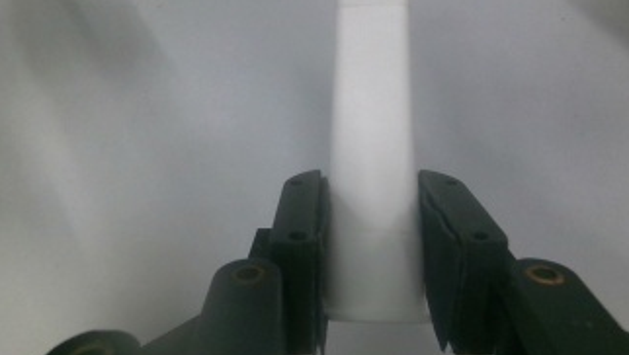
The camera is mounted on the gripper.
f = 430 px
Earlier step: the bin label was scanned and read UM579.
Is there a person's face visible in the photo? No, there isn't.
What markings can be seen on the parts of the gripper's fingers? They have small round spots that look like screws or pivot pins.
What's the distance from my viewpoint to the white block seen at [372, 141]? approximately 0.082 metres
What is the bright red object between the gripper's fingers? It's white, not red.
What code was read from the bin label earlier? UM579
